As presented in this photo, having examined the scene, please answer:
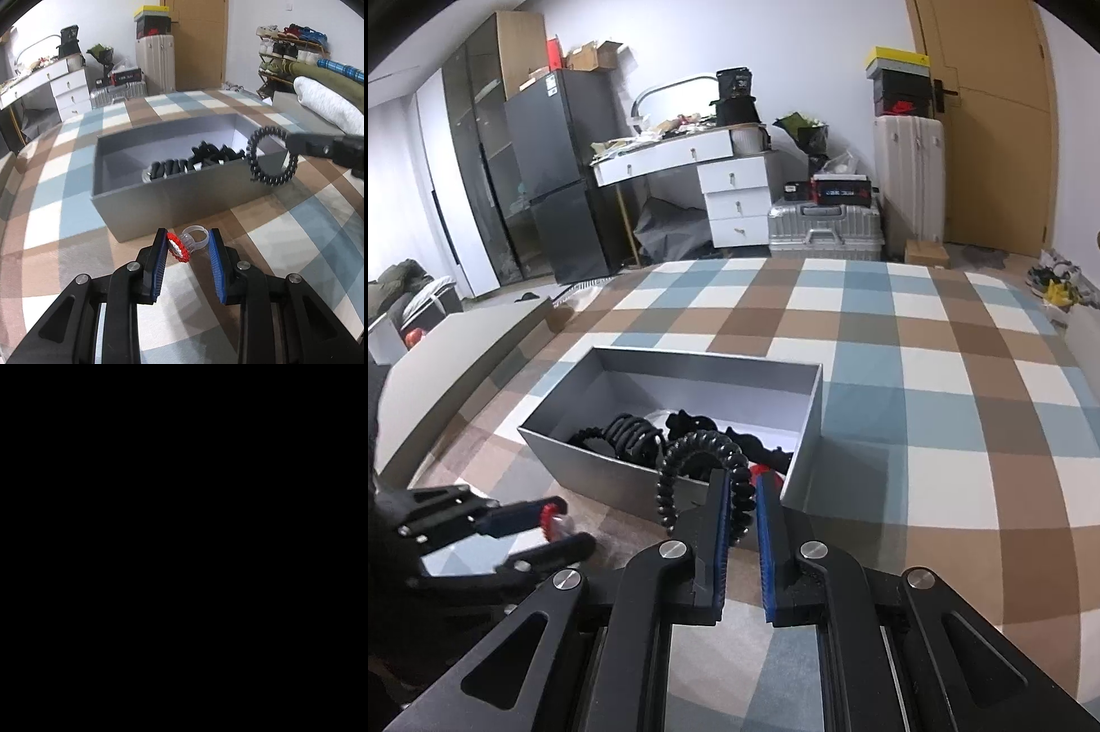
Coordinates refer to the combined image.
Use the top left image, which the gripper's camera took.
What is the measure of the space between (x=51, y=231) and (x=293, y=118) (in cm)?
57.2

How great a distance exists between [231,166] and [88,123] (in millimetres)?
389

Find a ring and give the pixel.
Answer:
(187, 244)

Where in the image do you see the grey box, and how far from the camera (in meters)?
[188,196], 0.138 meters

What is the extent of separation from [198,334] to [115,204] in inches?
4.58

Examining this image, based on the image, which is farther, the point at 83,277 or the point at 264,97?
the point at 264,97

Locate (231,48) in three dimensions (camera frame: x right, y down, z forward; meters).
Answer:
(0.632, -1.806, 1.732)

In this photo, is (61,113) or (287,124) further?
(61,113)

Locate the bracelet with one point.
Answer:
[272,155]

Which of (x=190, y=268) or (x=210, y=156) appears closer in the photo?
(x=190, y=268)

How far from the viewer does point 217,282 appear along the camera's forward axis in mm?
75

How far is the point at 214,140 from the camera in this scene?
231 millimetres

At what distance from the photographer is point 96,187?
0.125m

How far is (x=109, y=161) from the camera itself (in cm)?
19.3

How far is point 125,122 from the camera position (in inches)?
13.79

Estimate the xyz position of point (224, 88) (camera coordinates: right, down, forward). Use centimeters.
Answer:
(51.5, -116.4, 186.9)

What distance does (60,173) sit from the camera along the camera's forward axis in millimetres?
231

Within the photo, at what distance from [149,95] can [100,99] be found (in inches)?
19.43

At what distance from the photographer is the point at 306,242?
0.458ft

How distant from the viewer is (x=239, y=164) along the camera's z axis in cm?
13.5
